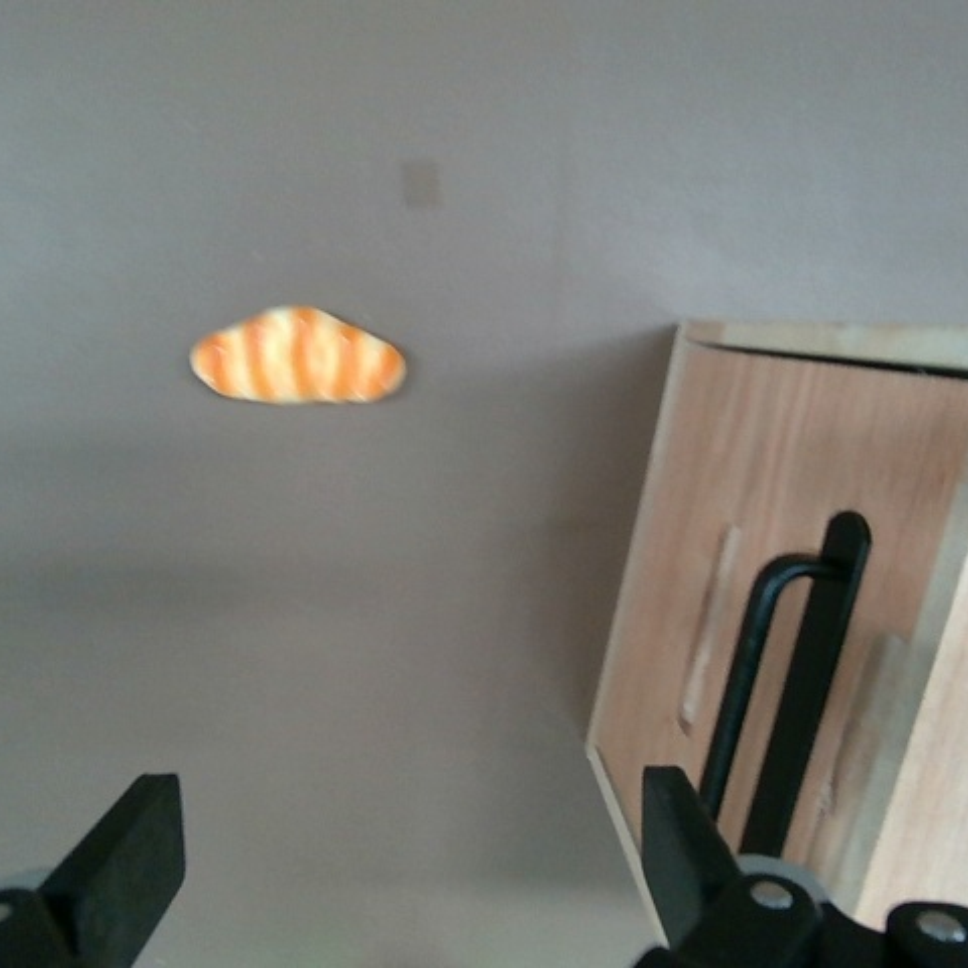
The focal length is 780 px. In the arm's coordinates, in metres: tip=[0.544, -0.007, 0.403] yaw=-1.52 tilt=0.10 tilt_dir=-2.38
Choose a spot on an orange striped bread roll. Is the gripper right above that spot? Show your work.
Orange striped bread roll: at (291, 353)
Spot straight below the gripper: (408, 434)
Offset right in the picture ≈ -0.074 m
Offset up in the picture ≈ 0.060 m
Picture right, in the arm's axes = (cos(yaw), sin(yaw)) = (cos(-1.52), sin(-1.52)) = (0.051, -0.999)
Picture up, in the arm's axes = (-sin(yaw), cos(yaw)) = (0.999, 0.051)
Move = offset right × picture right + offset up × picture up = -0.074 × (0.051, -0.999) + 0.060 × (0.999, 0.051) = (0.056, 0.077) m
Target = tip + move = (0.544, -0.007) + (0.056, 0.077) = (0.600, 0.070) m
Length of the move = √(0.056² + 0.077²) = 0.095 m
Lined up (within 0.02 m)? 0.095 ≥ 0.02, so no
